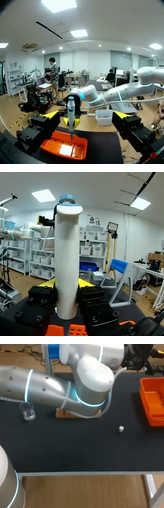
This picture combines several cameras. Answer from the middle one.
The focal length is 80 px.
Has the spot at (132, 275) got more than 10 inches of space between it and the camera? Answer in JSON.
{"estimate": true}
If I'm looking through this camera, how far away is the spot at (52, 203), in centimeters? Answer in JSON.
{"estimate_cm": 241.6}
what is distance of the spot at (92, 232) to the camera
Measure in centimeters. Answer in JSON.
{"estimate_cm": 222.4}
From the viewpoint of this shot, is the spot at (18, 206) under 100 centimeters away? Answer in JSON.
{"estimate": false}
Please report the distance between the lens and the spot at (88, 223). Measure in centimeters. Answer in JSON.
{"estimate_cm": 270.3}
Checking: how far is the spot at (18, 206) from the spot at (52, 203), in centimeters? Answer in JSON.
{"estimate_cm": 149.9}
